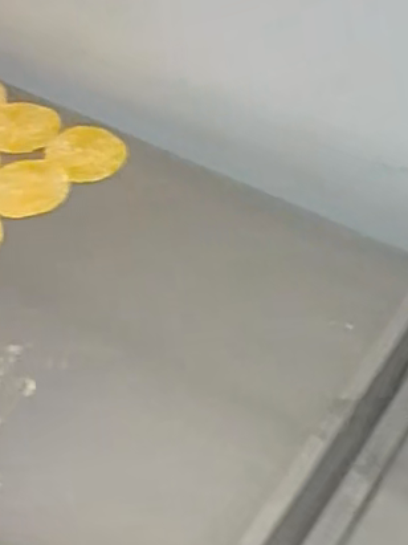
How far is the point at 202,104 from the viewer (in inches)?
33.01

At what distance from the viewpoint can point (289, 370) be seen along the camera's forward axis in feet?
2.154

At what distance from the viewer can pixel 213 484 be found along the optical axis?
60.0 centimetres

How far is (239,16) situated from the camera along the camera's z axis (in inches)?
30.04

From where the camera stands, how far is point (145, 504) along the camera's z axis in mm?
583

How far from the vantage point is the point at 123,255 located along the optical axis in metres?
0.724

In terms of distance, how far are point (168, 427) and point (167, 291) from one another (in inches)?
5.11

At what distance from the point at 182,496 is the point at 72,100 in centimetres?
46.5

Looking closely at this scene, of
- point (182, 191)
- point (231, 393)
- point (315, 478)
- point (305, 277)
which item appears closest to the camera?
point (315, 478)

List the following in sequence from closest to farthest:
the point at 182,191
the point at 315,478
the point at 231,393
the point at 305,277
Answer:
the point at 315,478 → the point at 231,393 → the point at 305,277 → the point at 182,191

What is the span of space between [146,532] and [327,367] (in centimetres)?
19.6

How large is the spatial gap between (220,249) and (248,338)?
0.333 ft

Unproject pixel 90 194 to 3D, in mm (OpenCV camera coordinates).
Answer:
(-111, -77, 778)

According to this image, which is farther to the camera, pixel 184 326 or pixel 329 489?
pixel 184 326

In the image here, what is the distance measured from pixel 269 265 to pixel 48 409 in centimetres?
23.6

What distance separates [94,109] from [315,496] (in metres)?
0.490

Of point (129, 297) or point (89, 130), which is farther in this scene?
point (89, 130)

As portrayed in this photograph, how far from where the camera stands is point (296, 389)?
0.644m

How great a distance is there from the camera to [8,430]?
59.6cm

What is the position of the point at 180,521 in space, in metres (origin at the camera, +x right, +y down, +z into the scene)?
(-0.017, 0.175, 0.574)

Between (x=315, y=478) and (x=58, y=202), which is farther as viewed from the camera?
(x=58, y=202)

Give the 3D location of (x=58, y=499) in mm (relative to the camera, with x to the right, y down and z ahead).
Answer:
(-104, 163, 574)

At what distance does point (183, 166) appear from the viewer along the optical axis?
82.9 cm
